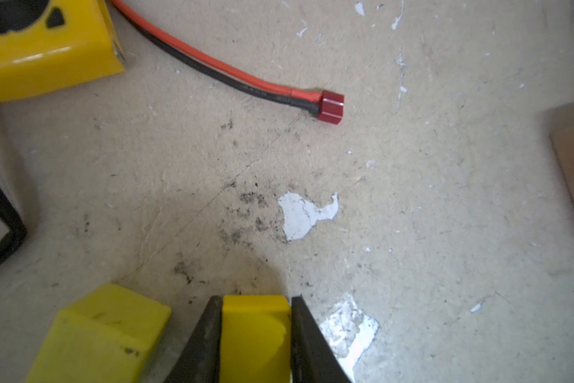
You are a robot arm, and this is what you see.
Cutting a strip off one side of this photo to lose the red plug but keep the yellow tape measure, which side should I cut, left or right? Right.
As seen from the camera, a string stretched from the gripper to the yellow tape measure would run in which direction, right or left? Left.
Treated as a south-up map, would the yellow block at x=255, y=340 lie to the north of the yellow tape measure? Yes.
